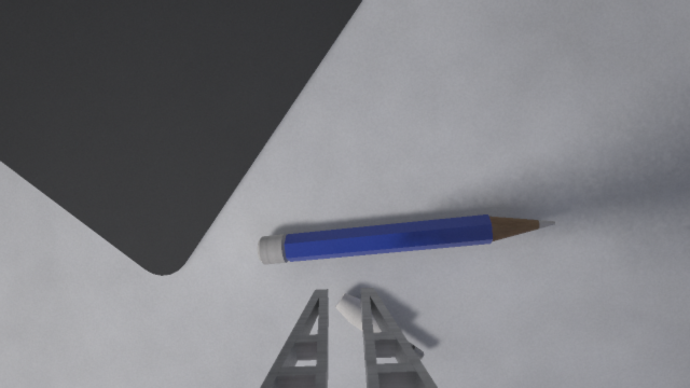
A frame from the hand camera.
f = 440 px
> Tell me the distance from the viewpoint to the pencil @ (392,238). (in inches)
I'd estimate 5.8 in.
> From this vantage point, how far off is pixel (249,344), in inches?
Estimated at 6.6 in.
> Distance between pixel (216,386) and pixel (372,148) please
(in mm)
Looks like 111 mm.
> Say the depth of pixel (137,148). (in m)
About 0.163 m from the camera.
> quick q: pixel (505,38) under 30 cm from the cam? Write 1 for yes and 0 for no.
1
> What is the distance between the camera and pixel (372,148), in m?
Around 0.154 m.
